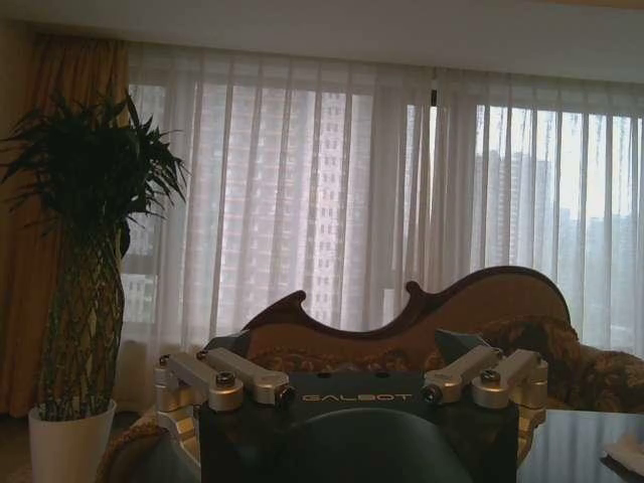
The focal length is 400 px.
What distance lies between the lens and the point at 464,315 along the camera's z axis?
190.2cm

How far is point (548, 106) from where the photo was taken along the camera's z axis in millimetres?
2701

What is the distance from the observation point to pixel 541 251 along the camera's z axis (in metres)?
2.644

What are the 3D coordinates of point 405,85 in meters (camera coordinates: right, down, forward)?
(0.535, -1.070, 2.638)

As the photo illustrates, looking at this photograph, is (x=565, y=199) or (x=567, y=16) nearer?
(x=567, y=16)

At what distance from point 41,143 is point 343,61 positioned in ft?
5.865

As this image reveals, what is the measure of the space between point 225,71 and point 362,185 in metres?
1.160

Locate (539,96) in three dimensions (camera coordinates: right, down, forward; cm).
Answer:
(147.3, -102.3, 270.2)

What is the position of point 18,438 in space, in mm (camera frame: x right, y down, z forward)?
(-1675, 1056, 2149)

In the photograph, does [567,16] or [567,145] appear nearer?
[567,16]

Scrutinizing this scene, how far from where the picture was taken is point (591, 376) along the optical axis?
1.600m

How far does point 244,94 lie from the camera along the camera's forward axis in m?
2.574

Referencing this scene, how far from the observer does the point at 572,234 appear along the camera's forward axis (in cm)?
265.5

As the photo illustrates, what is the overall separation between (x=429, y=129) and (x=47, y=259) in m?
2.507

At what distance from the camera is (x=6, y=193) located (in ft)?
7.442

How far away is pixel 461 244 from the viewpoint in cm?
262.6

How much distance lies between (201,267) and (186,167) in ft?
2.104

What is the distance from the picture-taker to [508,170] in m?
2.667

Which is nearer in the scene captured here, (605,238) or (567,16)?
(567,16)

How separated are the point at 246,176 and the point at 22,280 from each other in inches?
56.97

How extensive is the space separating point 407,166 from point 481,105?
0.680m
